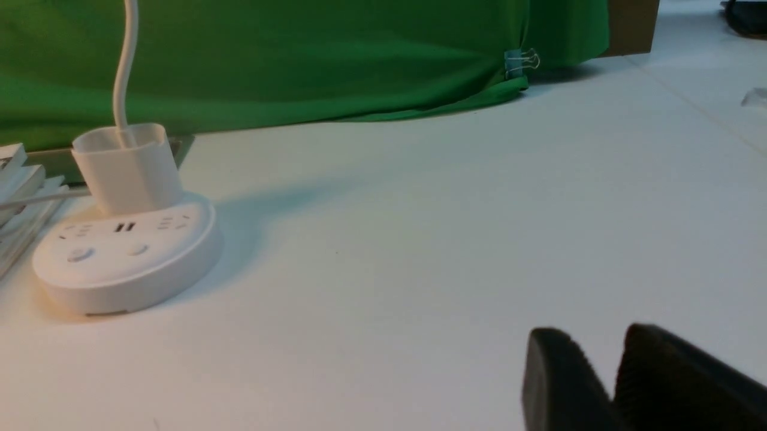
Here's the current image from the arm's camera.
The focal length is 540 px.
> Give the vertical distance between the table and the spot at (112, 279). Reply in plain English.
It's 26 millimeters up.
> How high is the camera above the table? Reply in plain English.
The camera is at 251 millimeters.
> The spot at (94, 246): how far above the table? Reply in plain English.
It's 30 millimeters up.
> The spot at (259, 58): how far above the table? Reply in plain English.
Its height is 74 millimeters.
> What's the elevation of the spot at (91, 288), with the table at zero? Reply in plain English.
Its height is 24 millimeters.
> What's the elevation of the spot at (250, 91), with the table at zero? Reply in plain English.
Its height is 39 millimeters.
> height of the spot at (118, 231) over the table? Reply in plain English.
Its height is 27 millimeters.
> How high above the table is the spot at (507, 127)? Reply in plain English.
Its height is 0 millimeters.
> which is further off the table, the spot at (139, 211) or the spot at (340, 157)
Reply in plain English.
It's the spot at (139, 211).
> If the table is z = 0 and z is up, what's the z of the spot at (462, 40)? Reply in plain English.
Its height is 67 millimeters.
